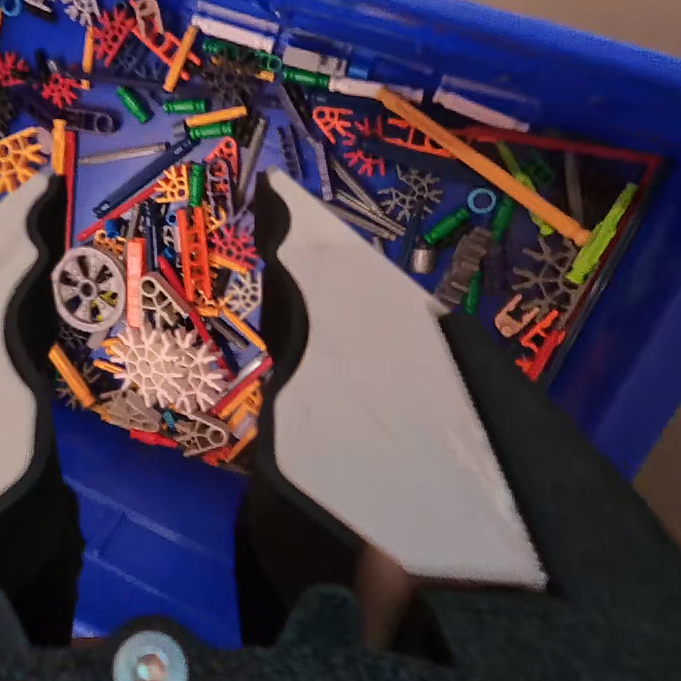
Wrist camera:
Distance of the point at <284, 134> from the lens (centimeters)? 25.1
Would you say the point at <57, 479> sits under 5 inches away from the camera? yes
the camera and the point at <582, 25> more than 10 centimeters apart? yes
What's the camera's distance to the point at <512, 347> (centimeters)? 27.1
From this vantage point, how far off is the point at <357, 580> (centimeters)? 7.1
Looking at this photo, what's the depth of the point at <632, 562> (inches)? 3.0
